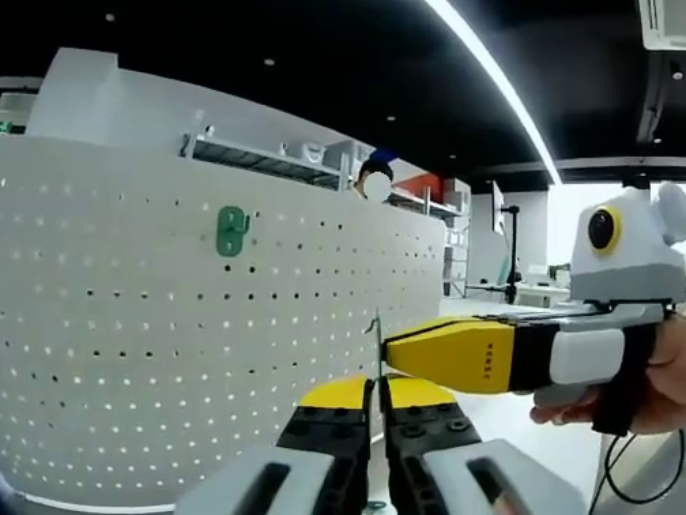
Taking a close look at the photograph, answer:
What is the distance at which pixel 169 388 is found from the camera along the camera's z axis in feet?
0.683

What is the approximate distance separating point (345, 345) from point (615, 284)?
0.299m

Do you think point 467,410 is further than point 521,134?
No

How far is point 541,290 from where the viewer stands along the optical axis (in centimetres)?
279.0

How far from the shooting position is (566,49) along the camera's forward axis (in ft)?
4.879

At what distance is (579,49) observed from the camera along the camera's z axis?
140.9 centimetres

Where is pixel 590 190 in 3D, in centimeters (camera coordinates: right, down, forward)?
(450.6, -118.7, 373.2)

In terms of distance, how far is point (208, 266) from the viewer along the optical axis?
0.235 meters

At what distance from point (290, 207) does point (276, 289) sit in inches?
3.25

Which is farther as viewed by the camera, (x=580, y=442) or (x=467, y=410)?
(x=467, y=410)

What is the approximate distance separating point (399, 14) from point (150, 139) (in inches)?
93.32

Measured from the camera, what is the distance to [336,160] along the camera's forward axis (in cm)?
286.2

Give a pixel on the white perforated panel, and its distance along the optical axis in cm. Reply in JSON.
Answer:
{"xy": [136, 318], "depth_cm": 19.1}

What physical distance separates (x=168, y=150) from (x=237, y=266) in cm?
260.9

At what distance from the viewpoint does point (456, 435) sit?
0.214 ft

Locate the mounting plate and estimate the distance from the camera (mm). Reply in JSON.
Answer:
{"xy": [233, 229], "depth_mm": 247}

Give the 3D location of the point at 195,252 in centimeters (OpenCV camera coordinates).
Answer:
(-12.8, -0.3, 22.5)

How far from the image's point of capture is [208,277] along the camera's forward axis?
235mm

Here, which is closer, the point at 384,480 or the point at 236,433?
the point at 236,433
